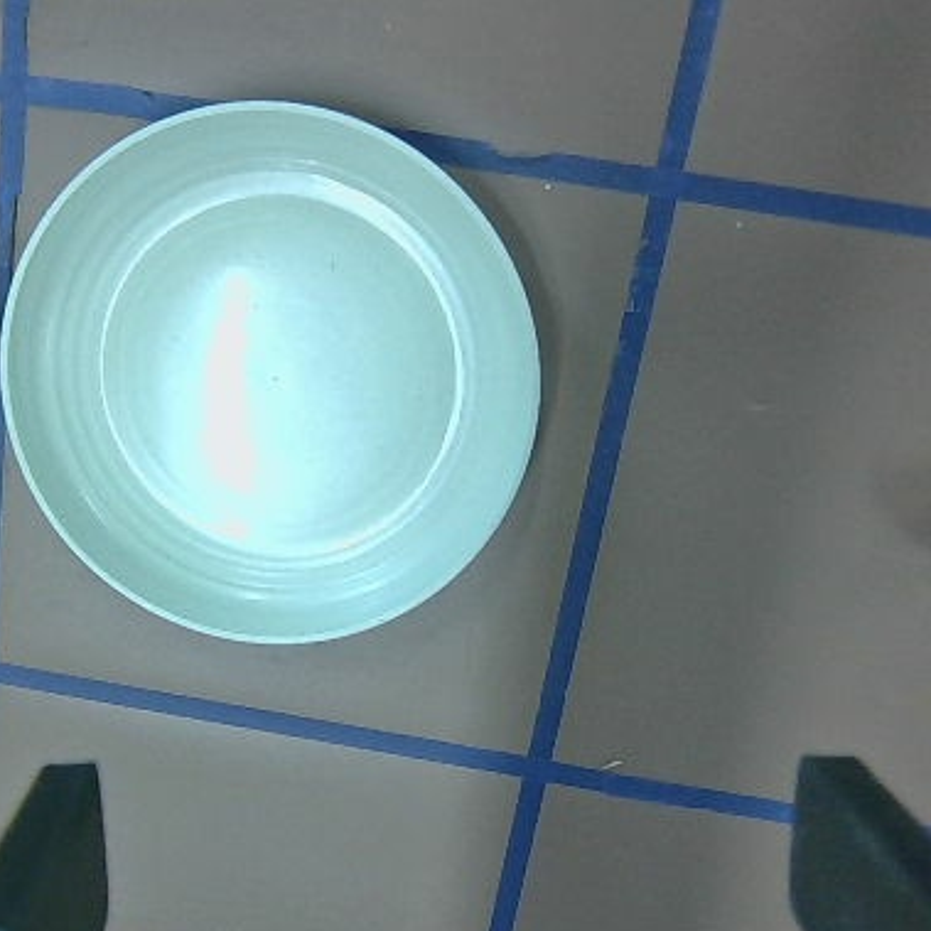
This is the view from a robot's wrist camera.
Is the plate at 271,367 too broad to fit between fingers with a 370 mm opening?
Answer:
No.
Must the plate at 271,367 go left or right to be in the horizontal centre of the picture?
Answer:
right
